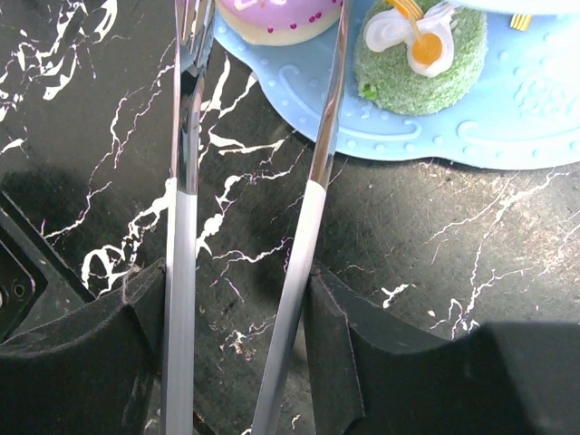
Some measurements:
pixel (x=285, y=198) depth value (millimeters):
208
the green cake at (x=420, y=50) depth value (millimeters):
154
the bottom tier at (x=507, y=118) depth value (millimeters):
173
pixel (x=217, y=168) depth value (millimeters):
215
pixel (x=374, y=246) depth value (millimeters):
199
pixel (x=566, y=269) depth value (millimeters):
182
